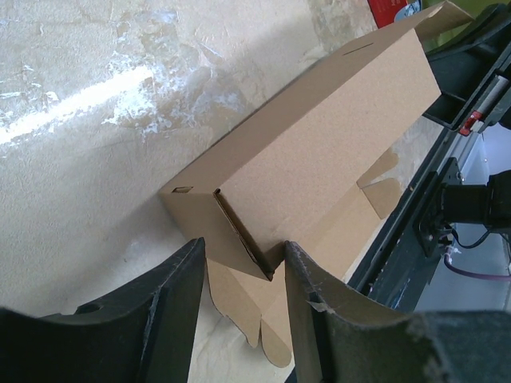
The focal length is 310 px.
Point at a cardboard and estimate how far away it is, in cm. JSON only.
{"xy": [275, 183], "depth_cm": 14.6}
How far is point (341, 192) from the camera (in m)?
0.168
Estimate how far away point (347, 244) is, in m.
0.344
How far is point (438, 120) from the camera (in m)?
0.263
